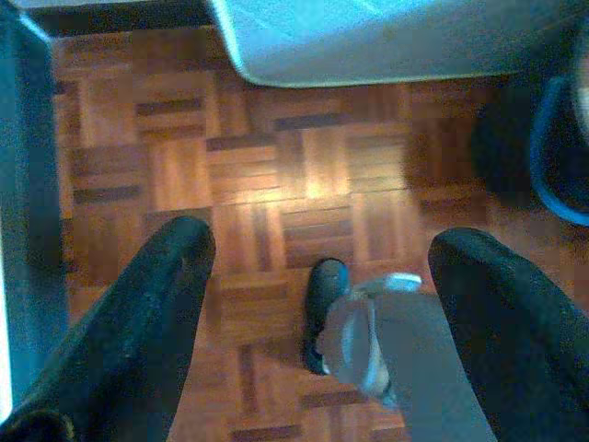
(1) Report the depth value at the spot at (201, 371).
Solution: 612 millimetres
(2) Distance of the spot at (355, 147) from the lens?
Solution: 630 millimetres
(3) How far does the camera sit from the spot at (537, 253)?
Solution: 653 millimetres
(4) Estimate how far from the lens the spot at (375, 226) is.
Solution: 633 millimetres
